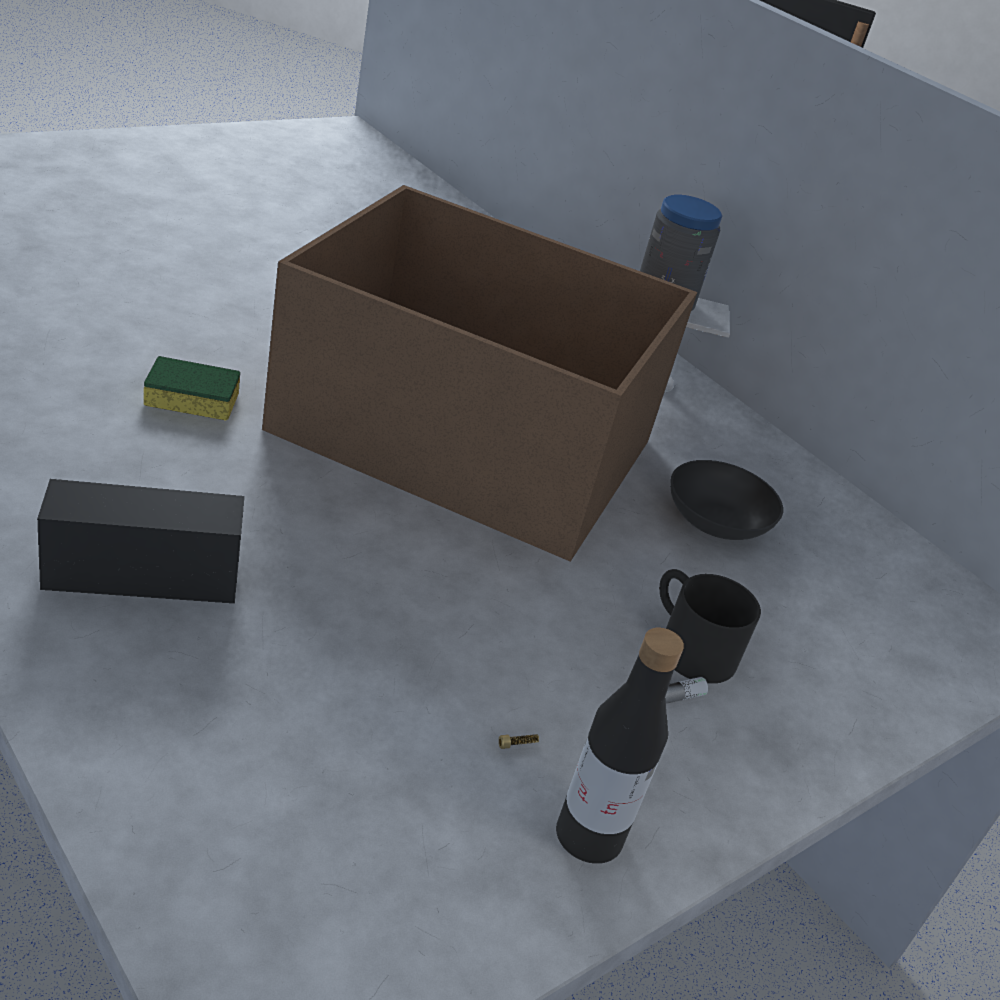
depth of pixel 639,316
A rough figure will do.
Roughly 1.5 m from the viewpoint.
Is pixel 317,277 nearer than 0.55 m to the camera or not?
No
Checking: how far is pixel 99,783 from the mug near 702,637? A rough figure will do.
Just about 0.6 m.
